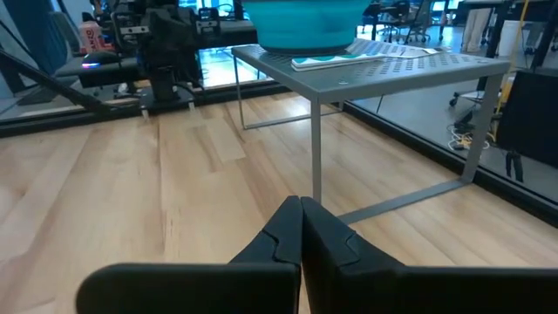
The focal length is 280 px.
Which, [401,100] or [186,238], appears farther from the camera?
[401,100]

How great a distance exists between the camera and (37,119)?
0.623 meters

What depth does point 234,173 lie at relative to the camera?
419mm

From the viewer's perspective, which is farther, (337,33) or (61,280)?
(337,33)

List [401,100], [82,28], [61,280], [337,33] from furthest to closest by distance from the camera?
1. [401,100]
2. [82,28]
3. [337,33]
4. [61,280]

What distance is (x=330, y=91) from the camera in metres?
0.233

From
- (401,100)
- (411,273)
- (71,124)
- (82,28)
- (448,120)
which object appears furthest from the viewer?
(401,100)

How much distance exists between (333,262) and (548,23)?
3174mm

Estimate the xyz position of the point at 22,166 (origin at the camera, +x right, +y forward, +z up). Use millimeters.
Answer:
(-429, 471, -12)

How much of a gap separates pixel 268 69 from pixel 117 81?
2.719 ft

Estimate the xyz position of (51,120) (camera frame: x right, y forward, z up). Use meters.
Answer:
(-0.495, 0.615, 0.084)

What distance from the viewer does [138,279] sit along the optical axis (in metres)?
0.034

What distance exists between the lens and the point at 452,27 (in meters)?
5.150

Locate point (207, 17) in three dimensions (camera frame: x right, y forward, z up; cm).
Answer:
(-13.2, 53.6, 26.9)

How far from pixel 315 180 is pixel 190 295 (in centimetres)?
25.5

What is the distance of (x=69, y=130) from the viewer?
23.81 inches

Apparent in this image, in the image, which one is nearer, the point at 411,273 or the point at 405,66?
the point at 411,273

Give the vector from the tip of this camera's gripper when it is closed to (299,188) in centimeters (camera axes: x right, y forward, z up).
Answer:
(1.9, 26.9, -2.1)

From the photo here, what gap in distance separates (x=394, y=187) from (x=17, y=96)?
505.0 centimetres

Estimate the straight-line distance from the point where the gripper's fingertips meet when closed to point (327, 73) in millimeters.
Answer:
205

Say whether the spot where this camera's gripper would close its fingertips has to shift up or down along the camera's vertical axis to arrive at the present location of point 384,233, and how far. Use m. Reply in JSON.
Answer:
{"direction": "down", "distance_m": 0.061}

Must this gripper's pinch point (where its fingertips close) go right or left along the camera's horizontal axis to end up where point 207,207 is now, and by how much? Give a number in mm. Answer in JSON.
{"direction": "left", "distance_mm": 97}

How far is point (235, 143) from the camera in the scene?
1.669 feet

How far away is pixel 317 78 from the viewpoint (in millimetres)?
266

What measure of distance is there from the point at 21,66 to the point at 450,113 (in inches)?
125.00

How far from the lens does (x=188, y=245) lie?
0.976 ft

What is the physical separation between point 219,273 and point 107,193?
16.65 inches
